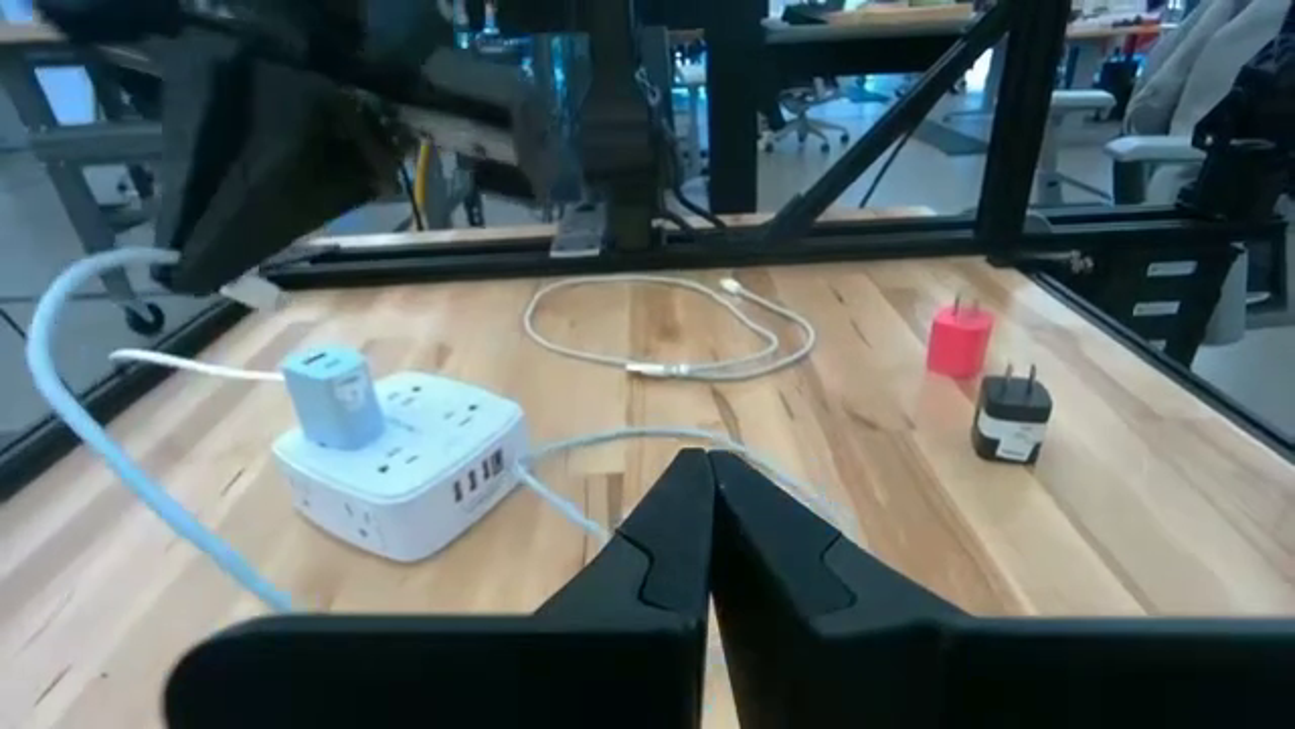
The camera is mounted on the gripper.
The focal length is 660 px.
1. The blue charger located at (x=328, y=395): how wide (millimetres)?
37 millimetres
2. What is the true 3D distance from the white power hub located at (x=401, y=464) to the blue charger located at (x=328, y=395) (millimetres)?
47 millimetres
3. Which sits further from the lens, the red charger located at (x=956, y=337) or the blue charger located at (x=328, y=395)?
the red charger
